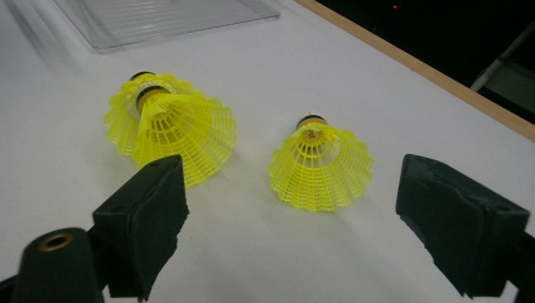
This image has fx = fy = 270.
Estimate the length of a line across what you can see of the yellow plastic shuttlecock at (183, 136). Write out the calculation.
Actual size ≈ 8.1 cm
Edges: (115, 96), (225, 161)
Apparent size = √((225 − 115)² + (161 − 96)²) = 128 px
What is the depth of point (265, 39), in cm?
33.9
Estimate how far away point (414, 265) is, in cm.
17.5
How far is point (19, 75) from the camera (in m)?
0.218
